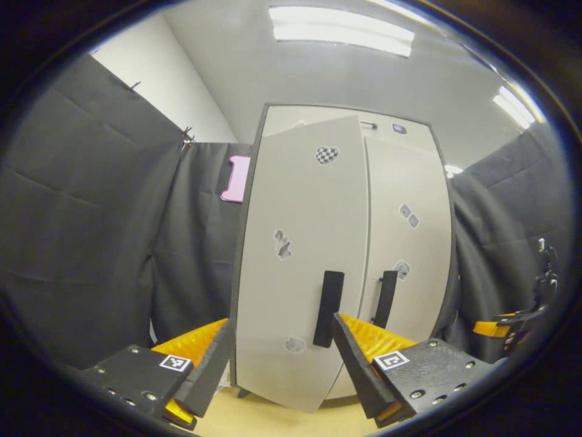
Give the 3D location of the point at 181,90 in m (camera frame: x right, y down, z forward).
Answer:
(-1.098, -1.533, 1.349)

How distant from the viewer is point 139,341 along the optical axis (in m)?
0.588

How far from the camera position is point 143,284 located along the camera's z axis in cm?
76.4

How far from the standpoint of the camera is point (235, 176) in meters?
1.138

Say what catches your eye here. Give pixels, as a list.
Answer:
- checkered sticker (327,154)

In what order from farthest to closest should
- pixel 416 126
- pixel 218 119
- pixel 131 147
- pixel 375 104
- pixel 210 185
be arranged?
1. pixel 218 119
2. pixel 375 104
3. pixel 210 185
4. pixel 131 147
5. pixel 416 126

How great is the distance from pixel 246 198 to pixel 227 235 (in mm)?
627

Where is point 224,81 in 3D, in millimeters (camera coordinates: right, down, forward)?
(-765, -1900, 1686)

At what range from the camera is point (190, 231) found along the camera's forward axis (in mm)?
979

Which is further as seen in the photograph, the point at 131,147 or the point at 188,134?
the point at 188,134

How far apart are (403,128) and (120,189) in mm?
1228

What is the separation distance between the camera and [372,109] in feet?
1.668

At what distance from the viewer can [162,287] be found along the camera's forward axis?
83.6 cm

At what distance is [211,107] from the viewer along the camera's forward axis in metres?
2.009

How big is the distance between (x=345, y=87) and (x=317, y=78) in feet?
1.149

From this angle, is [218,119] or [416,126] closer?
[416,126]

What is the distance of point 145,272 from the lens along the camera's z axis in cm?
80.4

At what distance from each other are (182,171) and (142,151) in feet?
1.098
